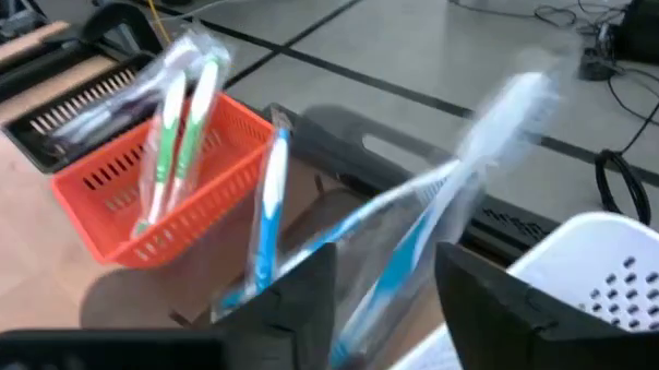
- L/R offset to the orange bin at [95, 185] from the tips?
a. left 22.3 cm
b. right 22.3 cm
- a.
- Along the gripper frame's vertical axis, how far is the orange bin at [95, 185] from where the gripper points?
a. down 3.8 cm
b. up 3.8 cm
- a.
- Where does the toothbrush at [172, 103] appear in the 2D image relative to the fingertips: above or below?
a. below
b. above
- b.
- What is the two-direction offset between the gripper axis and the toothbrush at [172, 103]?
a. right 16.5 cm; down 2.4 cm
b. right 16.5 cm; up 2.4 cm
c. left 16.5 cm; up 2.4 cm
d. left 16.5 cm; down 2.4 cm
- c.
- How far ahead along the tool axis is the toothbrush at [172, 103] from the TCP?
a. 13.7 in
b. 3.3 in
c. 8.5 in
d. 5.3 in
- c.
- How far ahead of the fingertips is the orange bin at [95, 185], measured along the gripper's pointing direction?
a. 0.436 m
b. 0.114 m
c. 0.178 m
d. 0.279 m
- c.
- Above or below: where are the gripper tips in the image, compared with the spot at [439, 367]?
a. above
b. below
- a.
